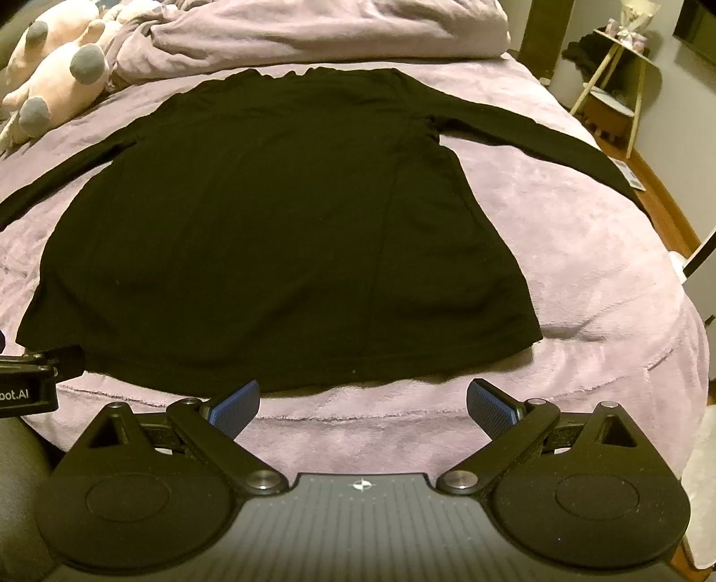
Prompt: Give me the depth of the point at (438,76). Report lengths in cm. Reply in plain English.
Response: Looks like 47.4 cm.

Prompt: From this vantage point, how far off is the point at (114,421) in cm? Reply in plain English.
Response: 6.9 cm, roughly.

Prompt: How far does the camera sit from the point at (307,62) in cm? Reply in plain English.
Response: I'd say 54.7 cm.

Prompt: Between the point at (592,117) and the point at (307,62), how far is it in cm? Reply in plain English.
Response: The distance is about 197.5 cm.

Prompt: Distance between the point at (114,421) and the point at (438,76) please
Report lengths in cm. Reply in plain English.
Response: roughly 62.3 cm

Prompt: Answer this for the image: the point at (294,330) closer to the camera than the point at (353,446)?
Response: No

